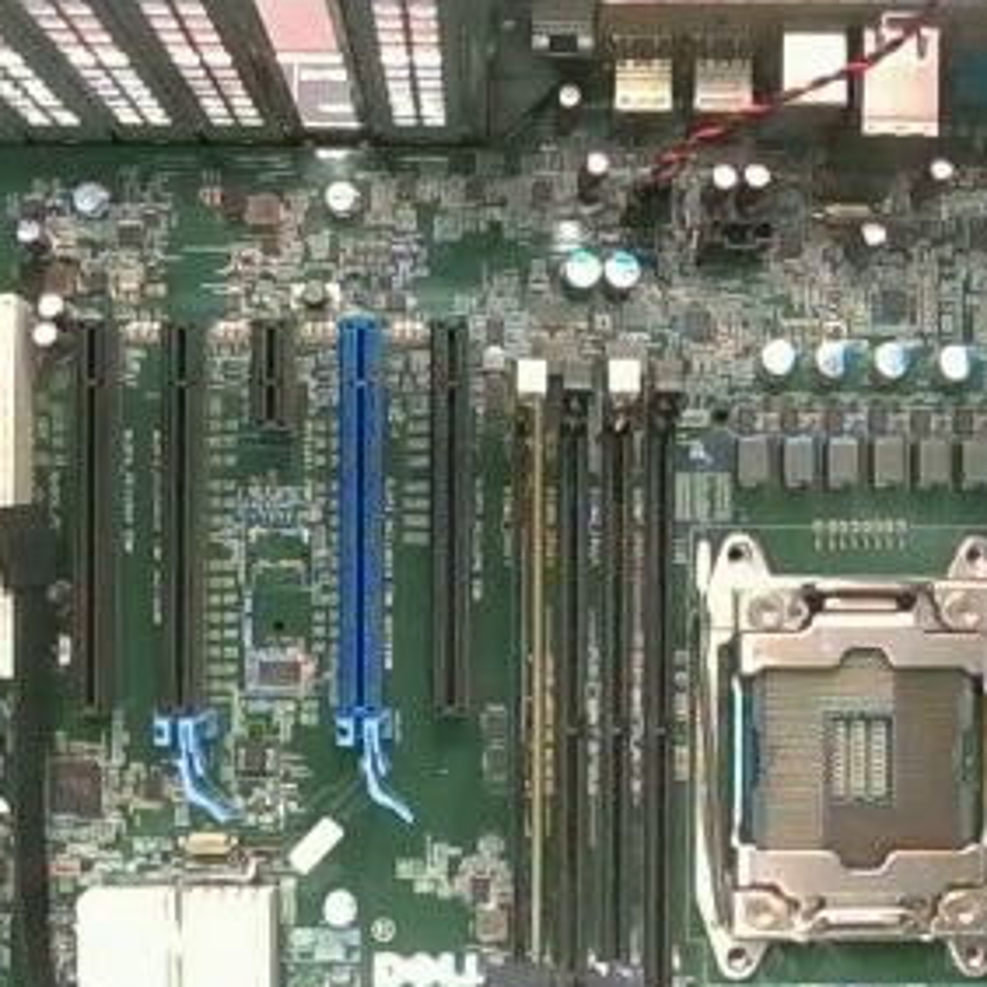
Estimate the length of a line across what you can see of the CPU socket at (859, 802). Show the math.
Physical span: about 8.3 cm
Edge pixels: (859, 579), (859, 939)
Span in pixels = 939 - 579 = 360 px
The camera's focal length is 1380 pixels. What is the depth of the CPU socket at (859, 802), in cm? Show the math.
Distance = focal length * physical span / span in pixels = 1380 * 8.3 / 360 = 31.8 cm
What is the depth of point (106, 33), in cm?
25.2
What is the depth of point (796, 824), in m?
0.32
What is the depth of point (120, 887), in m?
0.32
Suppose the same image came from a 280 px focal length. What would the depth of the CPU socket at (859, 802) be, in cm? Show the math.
Distance = focal length * physical span / span in pixels = 280 * 8.3 / 360 = 6.5 cm
